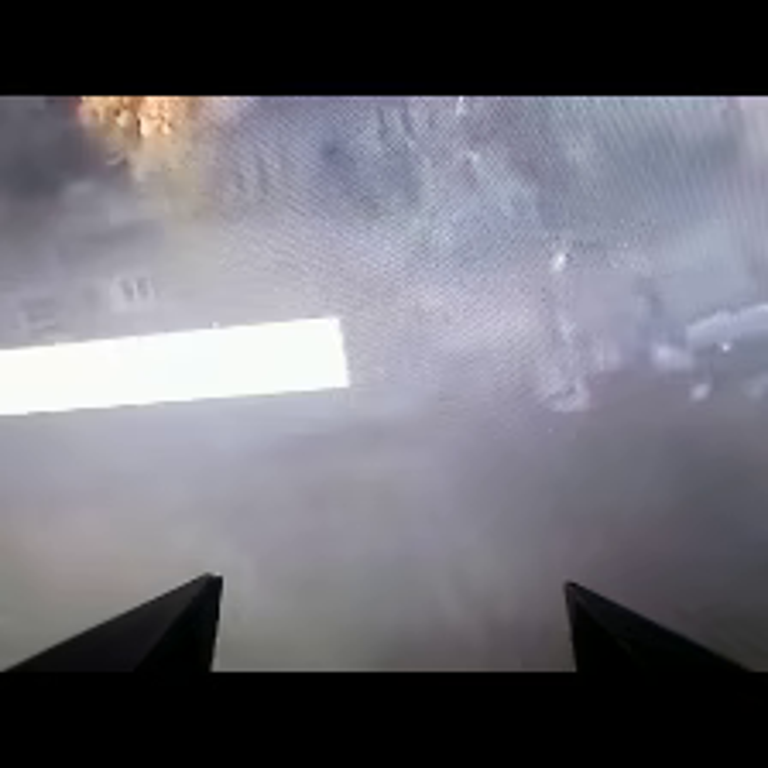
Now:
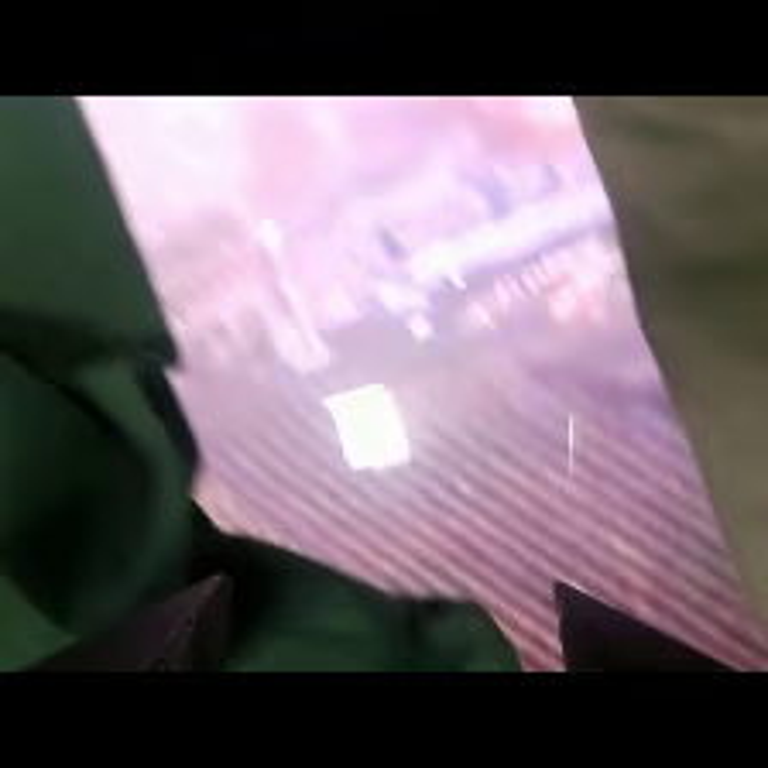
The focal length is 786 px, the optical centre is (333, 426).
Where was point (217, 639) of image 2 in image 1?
on the gripper
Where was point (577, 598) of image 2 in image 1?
on the gripper
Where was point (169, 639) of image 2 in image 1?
on the gripper
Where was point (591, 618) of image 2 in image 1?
on the gripper
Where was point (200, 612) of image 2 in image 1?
on the gripper
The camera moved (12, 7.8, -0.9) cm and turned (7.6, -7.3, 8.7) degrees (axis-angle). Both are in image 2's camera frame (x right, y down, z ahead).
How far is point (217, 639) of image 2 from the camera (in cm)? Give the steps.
Same point in image 1: it moves with the camera, so can't triangulate
Depth ≈ 15.5 cm
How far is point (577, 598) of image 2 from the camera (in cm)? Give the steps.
Same point in image 1: it moves with the camera, so can't triangulate
Depth ≈ 15.1 cm
